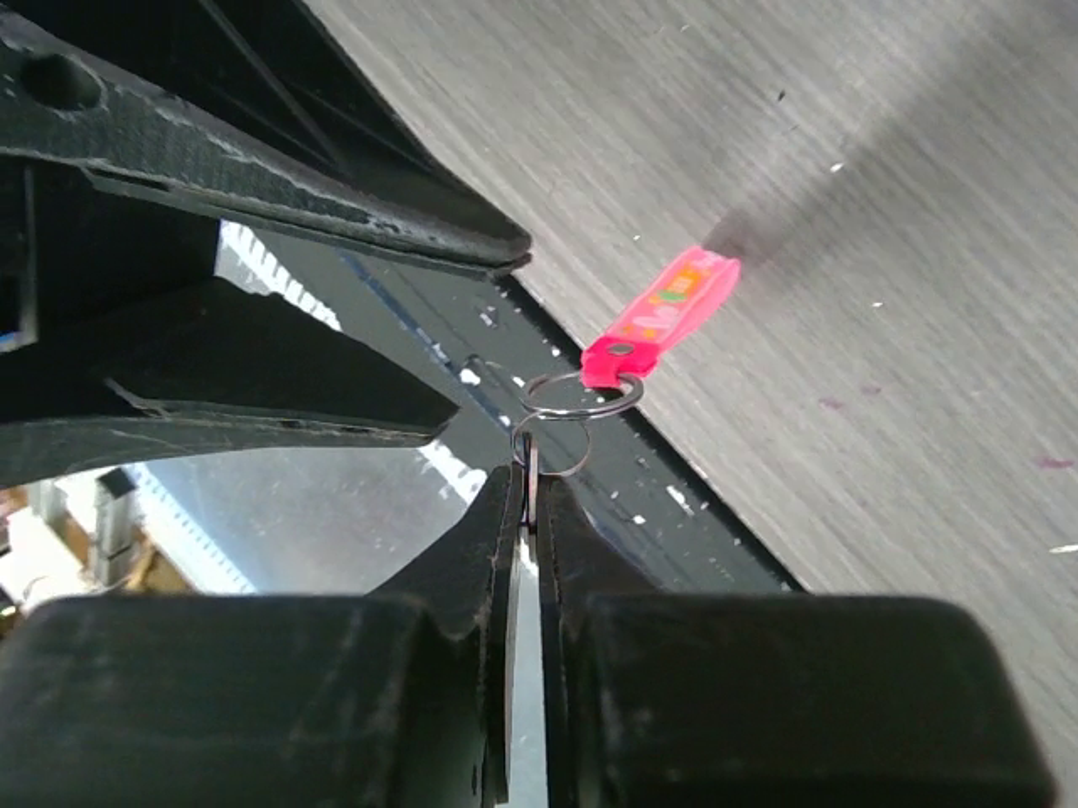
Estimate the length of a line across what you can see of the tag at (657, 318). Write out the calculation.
Physical span ≈ 1.9 cm
Opposite edges: (636, 297), (679, 340)
Span in pixels = √((679 − 636)² + (340 − 297)²) = 61 px
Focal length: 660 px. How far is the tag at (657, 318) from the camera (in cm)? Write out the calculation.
Distance from the camera = focal length × physical span ÷ span in pixels = 660 × 1.9 ÷ 61 = 20.6 cm
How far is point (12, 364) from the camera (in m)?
0.130
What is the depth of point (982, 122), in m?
0.191
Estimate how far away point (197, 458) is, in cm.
55.8
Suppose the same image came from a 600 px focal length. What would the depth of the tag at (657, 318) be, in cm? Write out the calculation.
Distance from the camera = focal length × physical span ÷ span in pixels = 600 × 1.9 ÷ 61 = 18.7 cm
